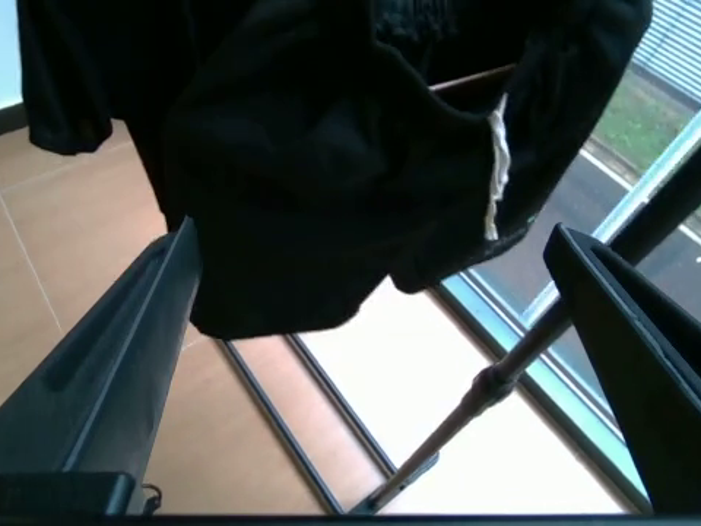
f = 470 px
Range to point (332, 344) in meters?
Around 1.38 meters.
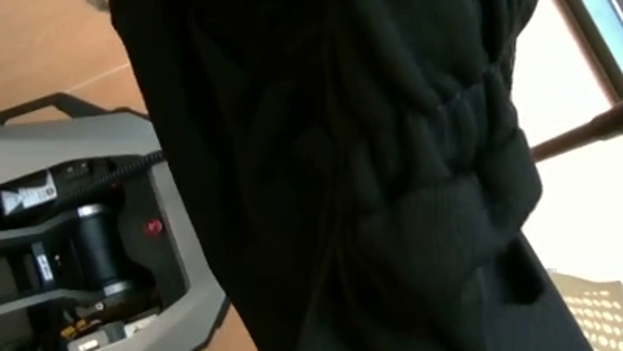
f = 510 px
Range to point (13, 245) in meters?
Around 0.84 meters.
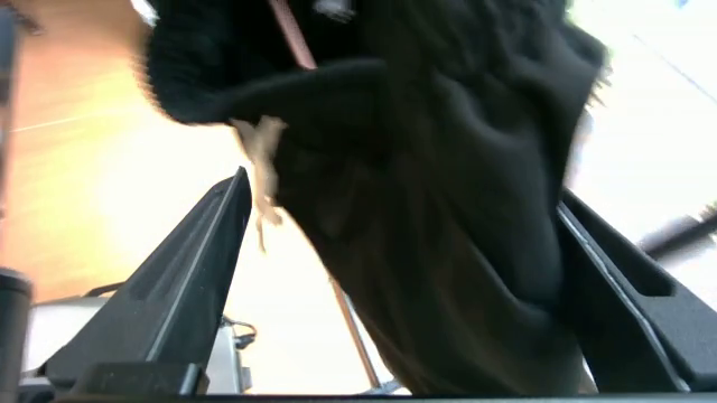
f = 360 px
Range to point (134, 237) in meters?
Around 1.21 meters.
